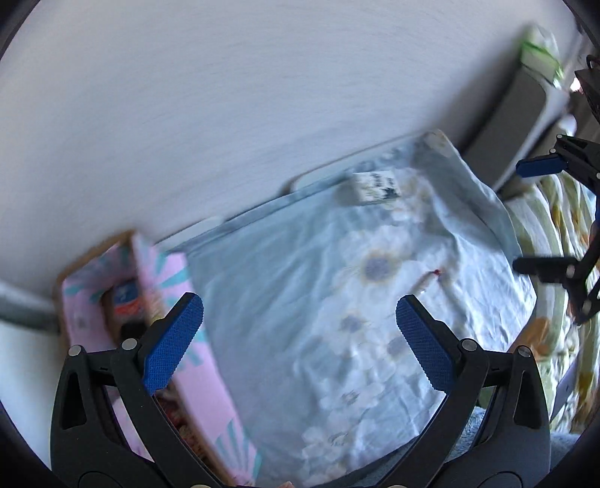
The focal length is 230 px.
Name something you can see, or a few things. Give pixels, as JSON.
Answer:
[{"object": "box", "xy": [195, 379]}]

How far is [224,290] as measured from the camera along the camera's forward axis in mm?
297

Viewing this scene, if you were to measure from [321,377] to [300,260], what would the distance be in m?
0.161

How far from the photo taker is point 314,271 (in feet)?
1.018

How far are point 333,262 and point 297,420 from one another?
0.225 m

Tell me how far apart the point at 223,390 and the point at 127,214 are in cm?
25.1

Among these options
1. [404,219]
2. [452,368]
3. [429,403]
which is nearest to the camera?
[452,368]

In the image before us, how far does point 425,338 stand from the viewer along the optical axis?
0.247 ft

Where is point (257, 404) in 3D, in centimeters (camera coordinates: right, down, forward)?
(-5.4, 21.3, 24.1)

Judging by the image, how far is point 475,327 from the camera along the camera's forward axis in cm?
26.6

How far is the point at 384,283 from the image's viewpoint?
301 millimetres

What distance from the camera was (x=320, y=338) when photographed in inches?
10.72

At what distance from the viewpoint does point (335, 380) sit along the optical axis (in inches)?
10.03

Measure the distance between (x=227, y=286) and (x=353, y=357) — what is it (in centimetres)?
19.3

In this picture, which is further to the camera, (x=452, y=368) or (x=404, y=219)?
(x=404, y=219)

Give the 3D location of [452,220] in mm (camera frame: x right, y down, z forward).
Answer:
(268, -34, 338)

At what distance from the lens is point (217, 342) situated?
10.70 inches

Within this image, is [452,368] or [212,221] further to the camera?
[212,221]
